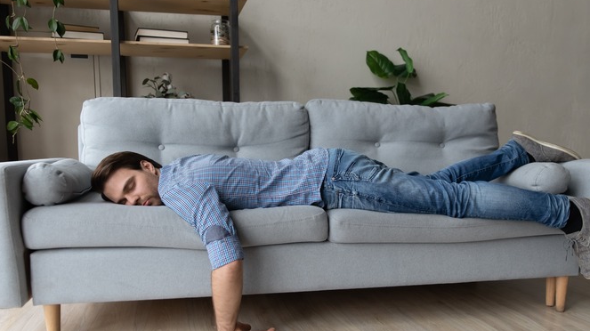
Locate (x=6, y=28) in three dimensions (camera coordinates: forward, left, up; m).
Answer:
(2.38, 1.47, 0.70)

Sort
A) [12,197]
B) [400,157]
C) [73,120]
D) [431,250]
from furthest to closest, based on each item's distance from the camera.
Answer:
[73,120] > [400,157] > [431,250] > [12,197]

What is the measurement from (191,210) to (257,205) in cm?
26

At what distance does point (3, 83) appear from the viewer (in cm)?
242

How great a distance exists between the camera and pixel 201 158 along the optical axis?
160 centimetres

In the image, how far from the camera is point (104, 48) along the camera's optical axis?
7.67 ft

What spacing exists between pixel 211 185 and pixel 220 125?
0.56 meters

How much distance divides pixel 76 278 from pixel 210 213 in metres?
0.44

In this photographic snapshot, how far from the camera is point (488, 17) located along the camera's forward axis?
10.1 feet

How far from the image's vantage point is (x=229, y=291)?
1285 millimetres

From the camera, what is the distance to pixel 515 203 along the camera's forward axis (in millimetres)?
1520

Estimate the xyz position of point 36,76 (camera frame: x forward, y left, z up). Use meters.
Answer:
(2.49, 1.38, 0.47)

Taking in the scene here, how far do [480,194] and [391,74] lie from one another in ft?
4.64

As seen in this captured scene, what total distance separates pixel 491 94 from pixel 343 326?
87.0 inches

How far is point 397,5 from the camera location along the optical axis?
293 cm

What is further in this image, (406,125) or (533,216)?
(406,125)

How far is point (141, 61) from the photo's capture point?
261 centimetres

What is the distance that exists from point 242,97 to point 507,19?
1865 millimetres

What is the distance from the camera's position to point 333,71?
9.43ft

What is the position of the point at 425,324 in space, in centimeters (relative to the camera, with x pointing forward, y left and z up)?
(156, -44, -54)

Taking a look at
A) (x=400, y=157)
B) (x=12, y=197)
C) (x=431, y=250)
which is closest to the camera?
(x=12, y=197)

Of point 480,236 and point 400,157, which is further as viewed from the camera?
point 400,157

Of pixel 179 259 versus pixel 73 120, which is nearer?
pixel 179 259
